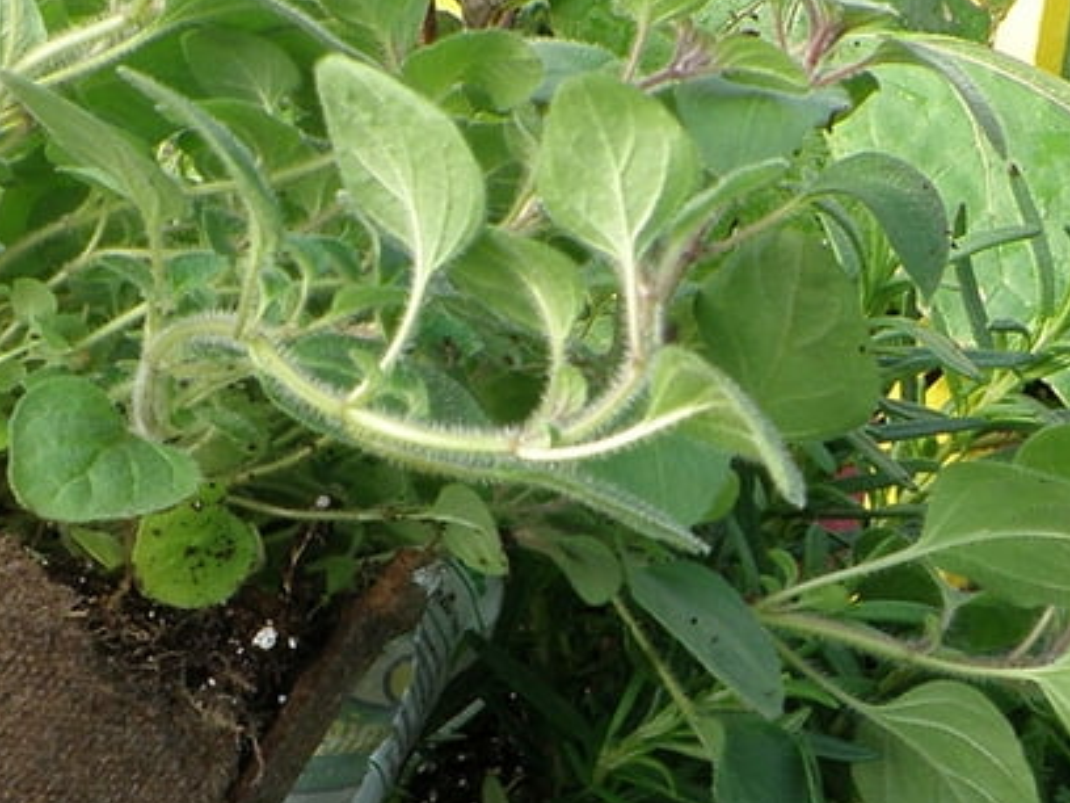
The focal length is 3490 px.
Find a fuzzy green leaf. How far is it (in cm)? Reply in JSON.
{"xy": [402, 164], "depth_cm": 35.9}
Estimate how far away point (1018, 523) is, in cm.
42.3
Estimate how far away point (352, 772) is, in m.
0.463
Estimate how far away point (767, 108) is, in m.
0.402
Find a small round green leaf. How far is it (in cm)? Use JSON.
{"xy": [90, 457], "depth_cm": 38.6}
